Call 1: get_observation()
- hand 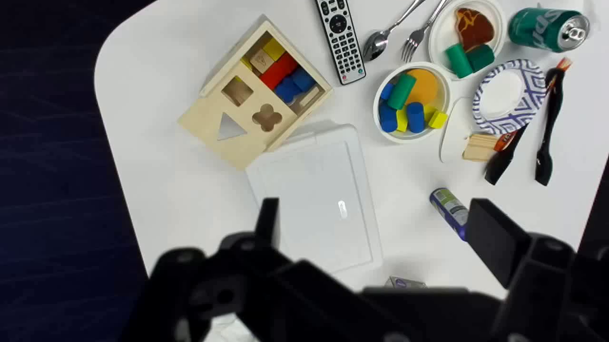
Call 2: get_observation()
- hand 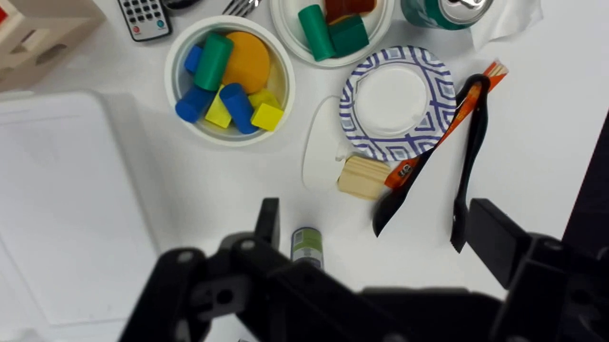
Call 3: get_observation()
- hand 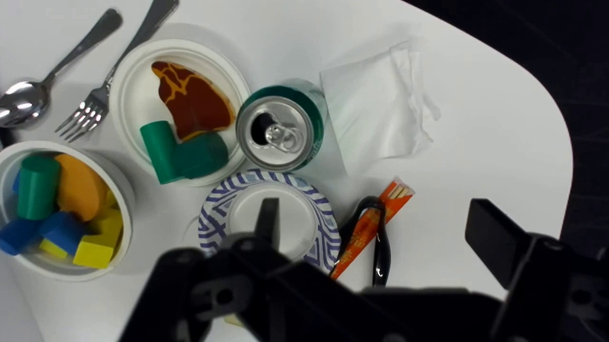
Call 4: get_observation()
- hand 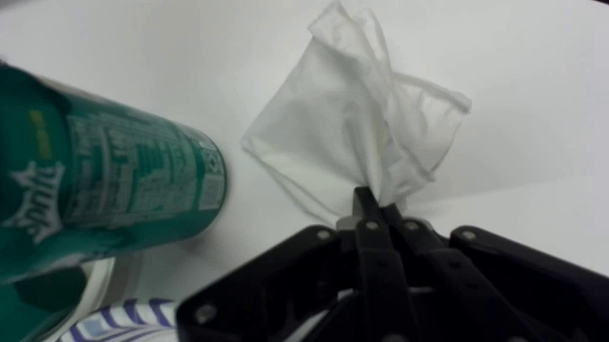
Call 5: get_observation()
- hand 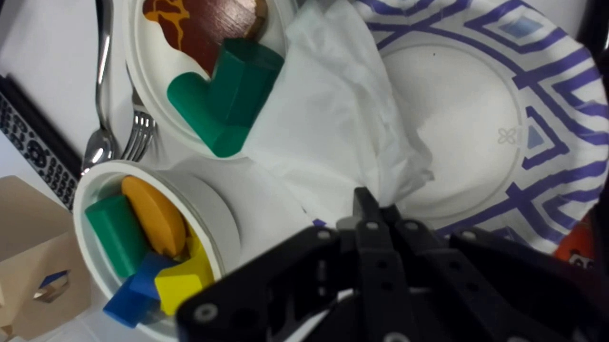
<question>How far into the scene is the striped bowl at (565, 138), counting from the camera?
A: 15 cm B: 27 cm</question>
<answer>A</answer>
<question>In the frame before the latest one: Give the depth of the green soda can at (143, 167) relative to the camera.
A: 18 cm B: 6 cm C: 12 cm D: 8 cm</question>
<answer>C</answer>
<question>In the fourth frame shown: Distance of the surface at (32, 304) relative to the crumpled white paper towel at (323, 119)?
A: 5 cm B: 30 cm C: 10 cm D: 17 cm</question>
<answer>D</answer>
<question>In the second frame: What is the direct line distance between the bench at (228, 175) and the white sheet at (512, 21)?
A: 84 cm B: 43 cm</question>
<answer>B</answer>
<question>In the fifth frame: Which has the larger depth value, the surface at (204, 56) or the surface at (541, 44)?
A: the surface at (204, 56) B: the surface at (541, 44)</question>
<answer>A</answer>
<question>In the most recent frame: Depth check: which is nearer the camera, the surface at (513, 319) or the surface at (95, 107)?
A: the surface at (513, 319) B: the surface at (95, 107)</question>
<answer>A</answer>
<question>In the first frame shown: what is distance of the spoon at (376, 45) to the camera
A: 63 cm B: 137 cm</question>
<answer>A</answer>
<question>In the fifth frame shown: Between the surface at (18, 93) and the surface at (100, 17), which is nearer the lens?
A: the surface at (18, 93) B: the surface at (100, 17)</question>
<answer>B</answer>
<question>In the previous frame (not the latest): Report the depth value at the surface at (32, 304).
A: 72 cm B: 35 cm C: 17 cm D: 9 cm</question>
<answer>C</answer>
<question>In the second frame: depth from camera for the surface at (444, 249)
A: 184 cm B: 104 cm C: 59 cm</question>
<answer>C</answer>
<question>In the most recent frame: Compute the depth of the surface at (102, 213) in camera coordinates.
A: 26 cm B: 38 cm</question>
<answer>A</answer>
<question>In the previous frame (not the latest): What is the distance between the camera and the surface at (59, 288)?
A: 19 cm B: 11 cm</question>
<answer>A</answer>
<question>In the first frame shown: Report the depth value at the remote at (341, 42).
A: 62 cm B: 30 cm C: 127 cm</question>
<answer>A</answer>
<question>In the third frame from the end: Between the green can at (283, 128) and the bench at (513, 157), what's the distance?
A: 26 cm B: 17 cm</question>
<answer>A</answer>
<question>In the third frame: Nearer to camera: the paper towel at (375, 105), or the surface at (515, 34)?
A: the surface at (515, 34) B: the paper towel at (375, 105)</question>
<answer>B</answer>
